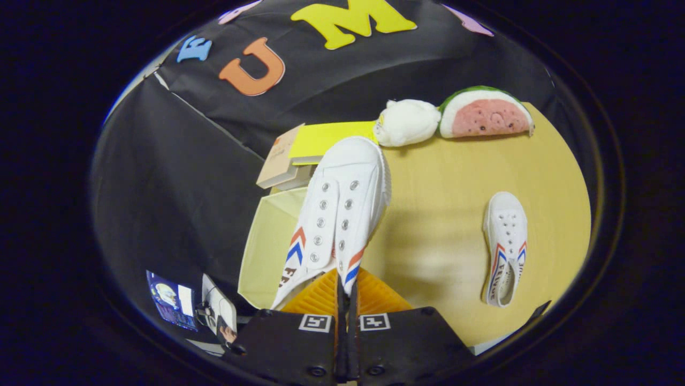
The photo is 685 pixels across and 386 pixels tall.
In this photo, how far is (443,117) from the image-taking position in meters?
0.328

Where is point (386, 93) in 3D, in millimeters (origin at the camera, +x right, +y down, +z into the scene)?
(129, -402, 464)

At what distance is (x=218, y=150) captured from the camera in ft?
2.215

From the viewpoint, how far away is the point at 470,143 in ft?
1.138

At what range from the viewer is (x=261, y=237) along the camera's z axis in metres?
0.351

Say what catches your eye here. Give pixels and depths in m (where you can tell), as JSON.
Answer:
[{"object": "wooden table", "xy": [444, 214], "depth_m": 0.311}, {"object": "white plush ball", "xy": [408, 122], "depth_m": 0.358}, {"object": "watermelon-slice toy", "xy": [484, 113]}, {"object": "white canvas shoe", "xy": [337, 209]}, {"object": "pale yellow storage box", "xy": [267, 236], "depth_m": 0.367}]

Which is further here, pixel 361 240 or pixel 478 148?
pixel 478 148

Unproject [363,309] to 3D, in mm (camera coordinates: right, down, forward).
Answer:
(9, 75, 81)

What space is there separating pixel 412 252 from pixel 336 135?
0.410m

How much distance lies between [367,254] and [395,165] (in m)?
0.264

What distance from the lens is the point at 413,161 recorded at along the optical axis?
413mm

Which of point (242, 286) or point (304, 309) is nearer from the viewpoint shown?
point (304, 309)

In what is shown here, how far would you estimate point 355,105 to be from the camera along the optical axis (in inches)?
21.15

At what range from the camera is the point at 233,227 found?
2.605 ft

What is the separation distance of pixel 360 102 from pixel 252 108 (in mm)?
464

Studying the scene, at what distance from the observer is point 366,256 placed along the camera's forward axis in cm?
34.5

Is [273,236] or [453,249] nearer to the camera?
[453,249]

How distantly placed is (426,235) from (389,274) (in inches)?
4.48
